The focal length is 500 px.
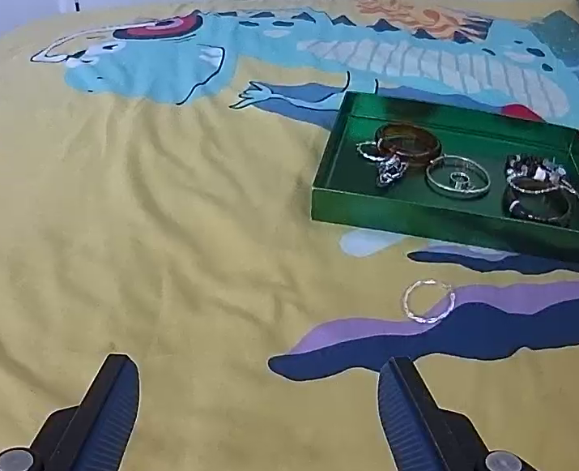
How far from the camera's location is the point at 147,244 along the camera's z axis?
416 millimetres

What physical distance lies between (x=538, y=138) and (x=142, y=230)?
0.47 m

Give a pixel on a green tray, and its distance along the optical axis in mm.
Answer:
[450,224], 413 mm

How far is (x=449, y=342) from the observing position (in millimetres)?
336

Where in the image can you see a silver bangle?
[428, 301]

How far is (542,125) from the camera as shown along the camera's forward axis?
54.5 centimetres

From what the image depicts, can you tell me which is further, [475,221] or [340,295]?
[475,221]

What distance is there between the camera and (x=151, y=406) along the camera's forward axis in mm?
300

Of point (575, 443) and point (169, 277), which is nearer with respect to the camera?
point (575, 443)

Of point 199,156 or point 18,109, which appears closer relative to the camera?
point 199,156

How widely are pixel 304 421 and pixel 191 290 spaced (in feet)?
0.46

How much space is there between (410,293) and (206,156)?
0.27m

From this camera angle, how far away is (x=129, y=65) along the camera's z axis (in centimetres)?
76.6

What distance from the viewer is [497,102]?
626 millimetres

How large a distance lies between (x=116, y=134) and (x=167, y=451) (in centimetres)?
40.4

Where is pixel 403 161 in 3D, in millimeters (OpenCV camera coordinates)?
(119, -76, 505)

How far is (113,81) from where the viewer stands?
69.2 centimetres

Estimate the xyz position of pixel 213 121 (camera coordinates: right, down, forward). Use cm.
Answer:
(-9.1, -13.8, 58.8)

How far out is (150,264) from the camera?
399mm
